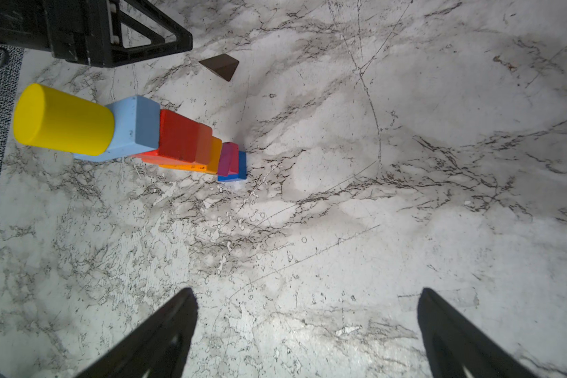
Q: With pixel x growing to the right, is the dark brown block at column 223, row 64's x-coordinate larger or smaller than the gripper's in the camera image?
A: smaller
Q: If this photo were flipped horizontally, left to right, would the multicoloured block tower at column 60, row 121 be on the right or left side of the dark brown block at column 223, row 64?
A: right
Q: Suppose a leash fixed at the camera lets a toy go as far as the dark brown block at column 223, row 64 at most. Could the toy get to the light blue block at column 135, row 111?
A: yes
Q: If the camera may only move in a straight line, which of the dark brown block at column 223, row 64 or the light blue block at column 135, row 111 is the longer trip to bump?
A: the dark brown block
